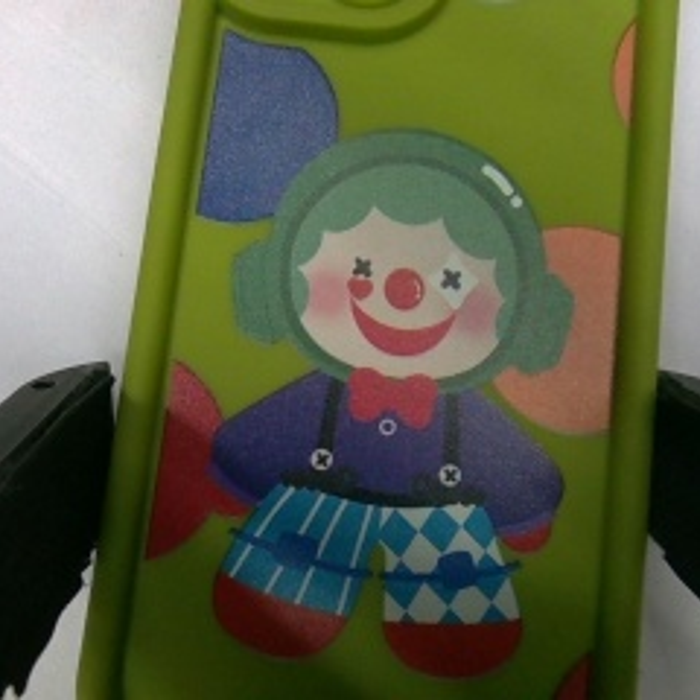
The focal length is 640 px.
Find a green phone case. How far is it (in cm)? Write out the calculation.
Location: (549, 88)
Edges: (133, 334), (654, 366)
Apparent span = sqrt((654 - 133)^2 + (366 - 334)^2) = 522 px
Physical span ≈ 7.3 cm
Distance from the camera = focal length * physical span / apparent span = 640 * 7.3 / 522 = 9.0 cm
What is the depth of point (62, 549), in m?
0.071
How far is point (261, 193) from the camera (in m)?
0.095
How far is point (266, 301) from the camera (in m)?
0.093
